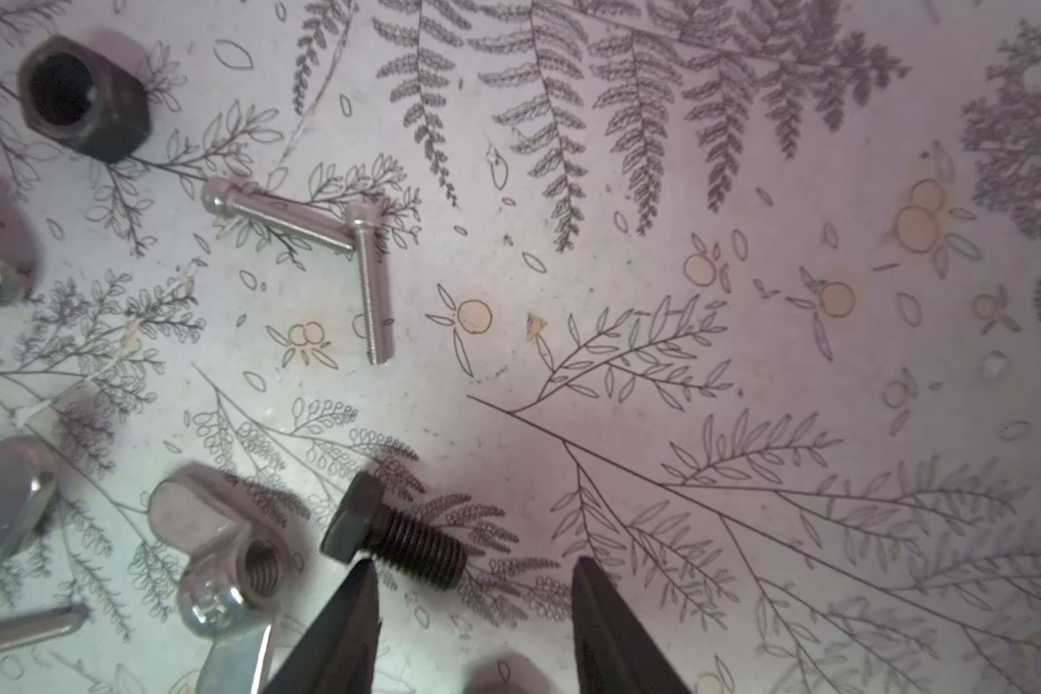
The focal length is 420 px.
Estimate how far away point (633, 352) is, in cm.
10.6
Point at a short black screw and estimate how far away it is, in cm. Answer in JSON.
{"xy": [395, 535], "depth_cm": 9.7}
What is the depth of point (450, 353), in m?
0.107
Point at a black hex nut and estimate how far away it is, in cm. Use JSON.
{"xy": [84, 100], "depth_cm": 10.2}
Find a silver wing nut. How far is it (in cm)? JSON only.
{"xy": [226, 565], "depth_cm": 9.4}
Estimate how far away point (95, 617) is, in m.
0.112
